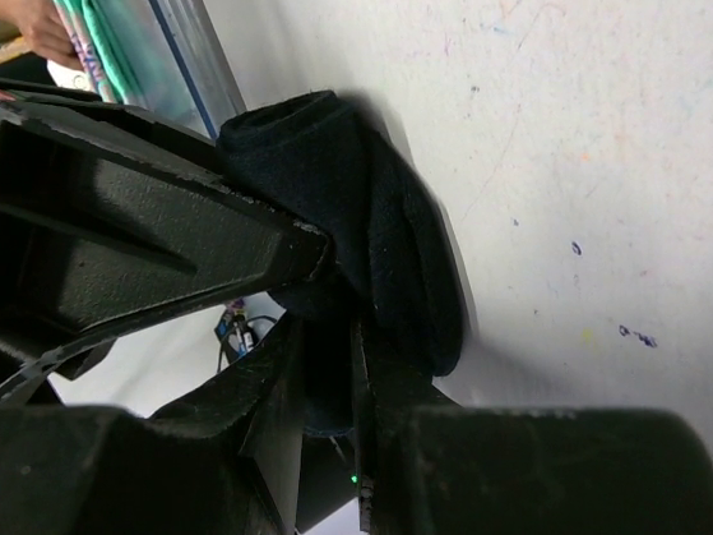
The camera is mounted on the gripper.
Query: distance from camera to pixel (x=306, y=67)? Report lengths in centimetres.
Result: Around 13.8 centimetres.
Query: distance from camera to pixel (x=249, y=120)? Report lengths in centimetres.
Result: Around 11.9 centimetres.
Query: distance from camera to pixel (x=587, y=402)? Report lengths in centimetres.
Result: Around 9.9 centimetres.
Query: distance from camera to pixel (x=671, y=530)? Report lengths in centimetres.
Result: Around 3.0 centimetres.
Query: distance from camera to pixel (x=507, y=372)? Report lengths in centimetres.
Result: Around 12.2 centimetres.
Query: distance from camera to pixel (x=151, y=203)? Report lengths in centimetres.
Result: Around 12.1 centimetres.
